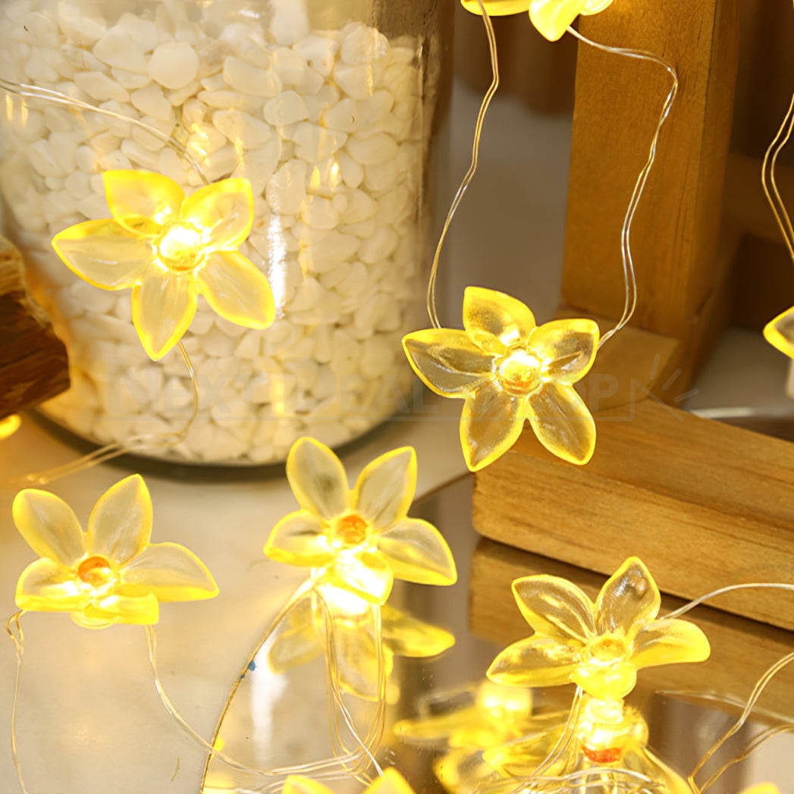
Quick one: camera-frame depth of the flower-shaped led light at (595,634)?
Depth: 31.7 centimeters.

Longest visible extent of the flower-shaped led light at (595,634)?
Estimated 3.6 centimeters.

